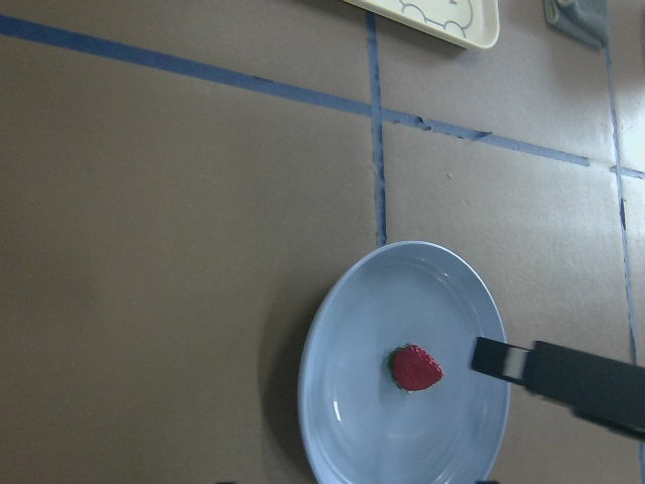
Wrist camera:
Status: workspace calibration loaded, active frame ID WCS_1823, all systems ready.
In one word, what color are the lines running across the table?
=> Blue
i need the depth for the point at (195,50)
=> 28.3 cm
The point at (196,149) is how far from the camera?
=> 27.9 cm
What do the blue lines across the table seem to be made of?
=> Adhesive tape
Estimate how far from the lens the strawberry near (414,367) is.
=> 33.6 cm
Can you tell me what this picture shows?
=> A red strawberry sits on a pale plate on a brown surface marked with blue lines, with a dark gripper part reaching in from the right and part of a light tray at the top.
How far is the point at (550,26) away from the strawberry near (414,367)?
=> 43.0 cm
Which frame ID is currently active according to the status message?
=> The active frame ID is WCS_1823.
